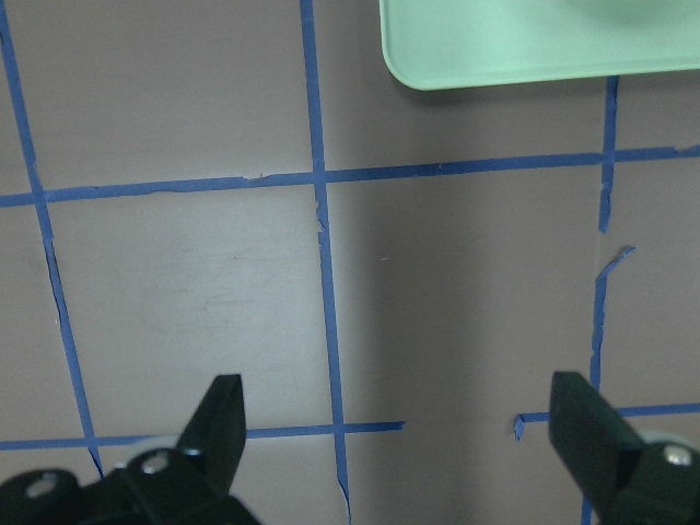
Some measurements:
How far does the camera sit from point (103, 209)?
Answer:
It's roughly 43.6 centimeters from the lens.
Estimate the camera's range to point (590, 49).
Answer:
I'd estimate 40.1 centimeters.
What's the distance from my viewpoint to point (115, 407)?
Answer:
Maybe 48.4 centimeters.
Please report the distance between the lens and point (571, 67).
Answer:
I'd say 40.4 centimeters.
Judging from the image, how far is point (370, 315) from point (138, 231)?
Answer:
roughly 21.4 centimeters
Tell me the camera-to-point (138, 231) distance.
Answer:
Looks like 44.1 centimeters.
